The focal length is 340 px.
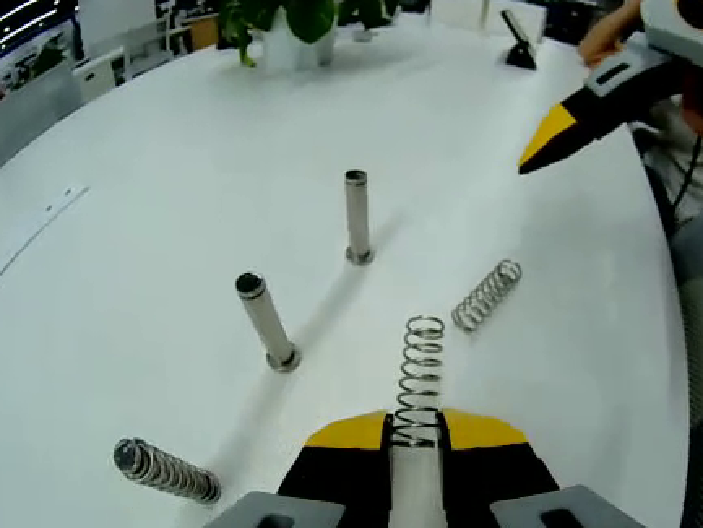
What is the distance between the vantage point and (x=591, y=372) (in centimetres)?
14.7

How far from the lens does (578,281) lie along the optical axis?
7.51 inches

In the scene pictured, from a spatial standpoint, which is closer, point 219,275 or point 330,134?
point 219,275

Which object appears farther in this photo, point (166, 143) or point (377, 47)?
point (377, 47)

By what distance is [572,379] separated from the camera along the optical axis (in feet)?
0.479

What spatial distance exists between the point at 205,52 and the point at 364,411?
1113mm

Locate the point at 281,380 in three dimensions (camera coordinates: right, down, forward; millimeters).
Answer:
(-36, 58, 163)

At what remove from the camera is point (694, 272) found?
0.172 meters

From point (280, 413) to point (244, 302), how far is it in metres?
0.060

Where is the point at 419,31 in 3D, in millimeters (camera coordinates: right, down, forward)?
(191, -742, 903)

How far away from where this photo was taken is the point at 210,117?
1.363 ft

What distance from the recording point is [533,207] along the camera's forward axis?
0.247 m

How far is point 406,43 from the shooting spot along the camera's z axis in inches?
29.04

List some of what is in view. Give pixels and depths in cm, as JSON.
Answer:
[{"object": "small steel spring", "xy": [421, 366], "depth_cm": 16.4}]

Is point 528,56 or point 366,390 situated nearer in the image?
point 366,390

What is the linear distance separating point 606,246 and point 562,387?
13.6 cm

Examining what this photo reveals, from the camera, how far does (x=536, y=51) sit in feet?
2.659

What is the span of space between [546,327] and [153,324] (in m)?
0.236
